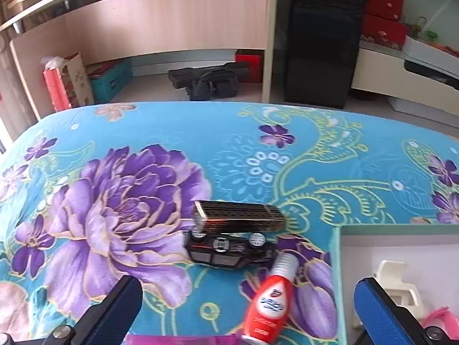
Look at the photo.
The black toy car at <231, 252> is roughly 25 millimetres across.
Of the pair the black toy car at <231, 252> and the floral cloth at <95, 192>, the one farther out is the floral cloth.
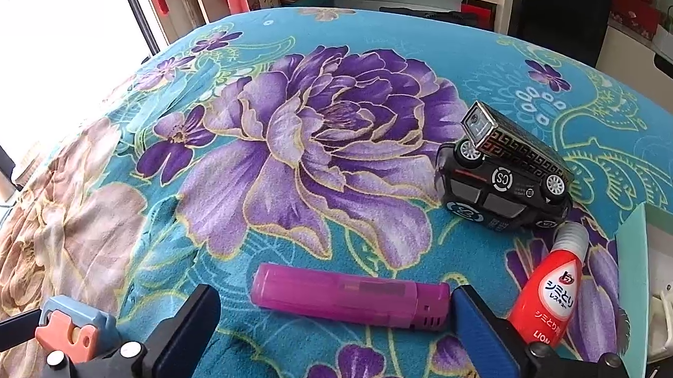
The magenta lighter is roughly 18 millimetres across.
Of the pair the black toy car at <488, 190> and the bedspread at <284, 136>, the one farther out is the bedspread.
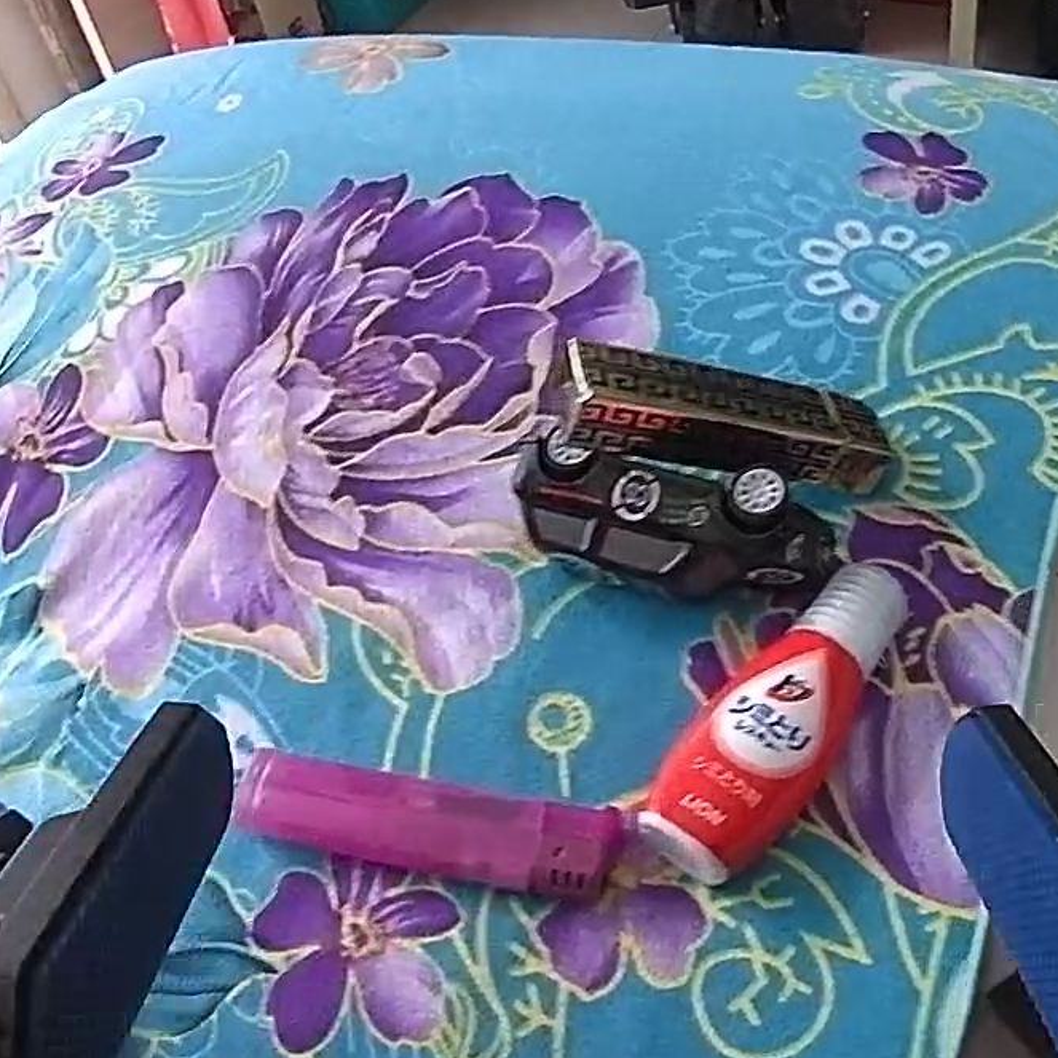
Of the pair the bedspread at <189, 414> and the red bottle, the one farther out is the bedspread.
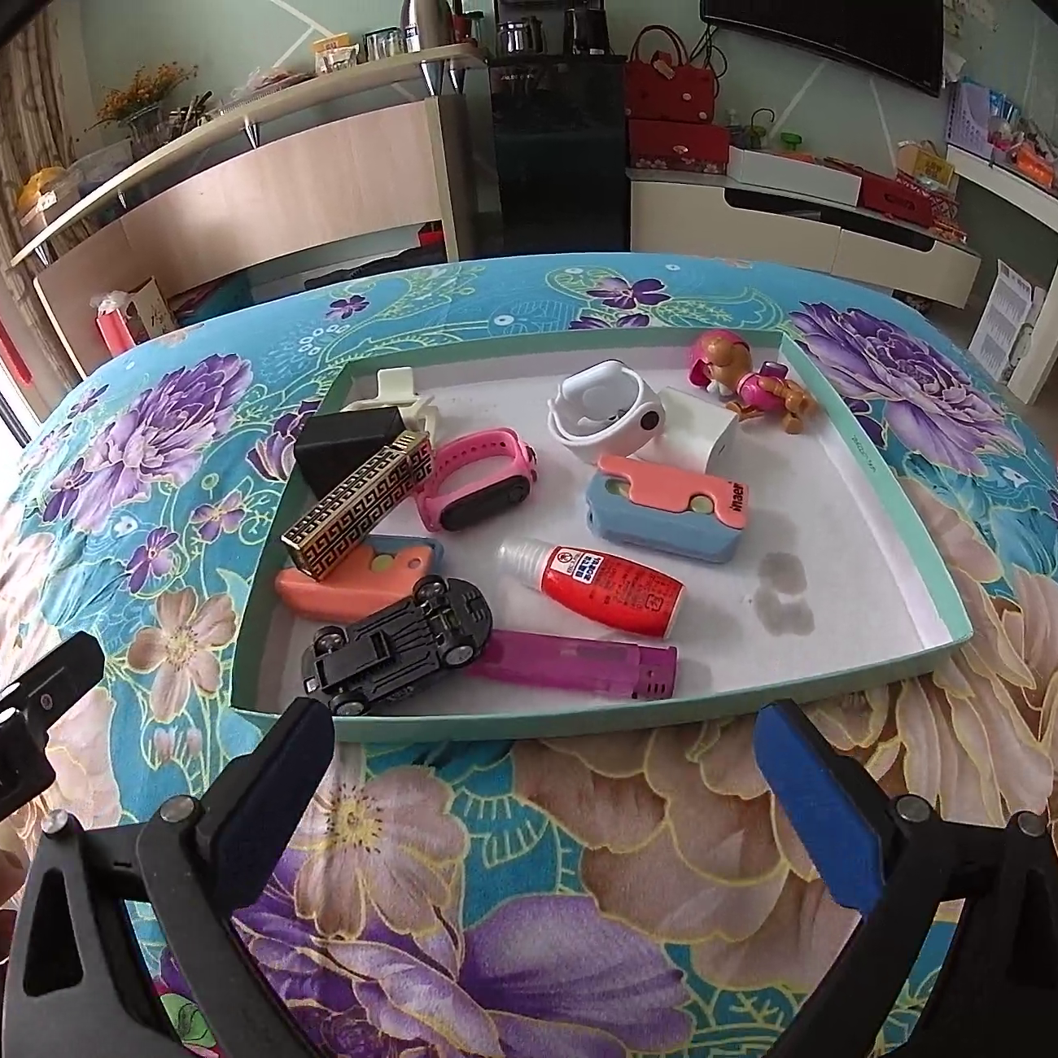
Of the pair the white box at <748, 167> and the white watch at <604, 409>, the one farther out is the white box.
